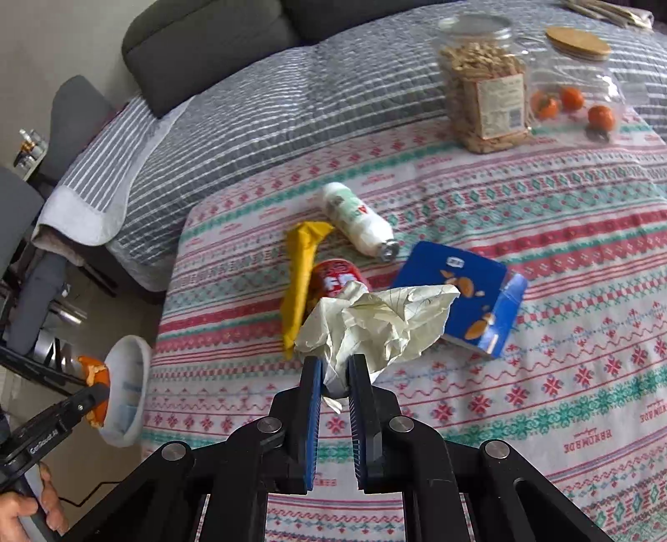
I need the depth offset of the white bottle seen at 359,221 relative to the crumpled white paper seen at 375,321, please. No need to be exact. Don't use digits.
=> fifteen centimetres
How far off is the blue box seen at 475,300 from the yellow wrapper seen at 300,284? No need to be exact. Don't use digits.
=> fourteen centimetres
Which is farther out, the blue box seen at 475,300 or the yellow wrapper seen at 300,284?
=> the yellow wrapper
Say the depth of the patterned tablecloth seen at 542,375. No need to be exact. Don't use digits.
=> eighteen centimetres
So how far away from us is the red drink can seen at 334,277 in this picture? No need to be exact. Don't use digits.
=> twenty-four centimetres
